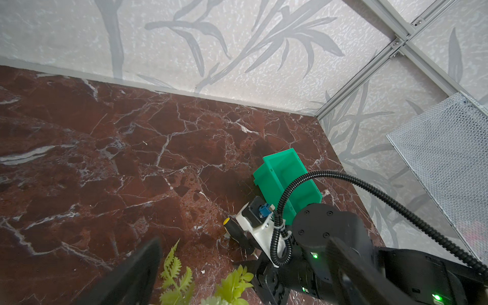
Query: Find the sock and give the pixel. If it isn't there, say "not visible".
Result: not visible
Query: Locate the bin and estimate the distance from the camera (cm). If it isn't there, say "not visible".
Result: <267, 172>, 41.3 centimeters
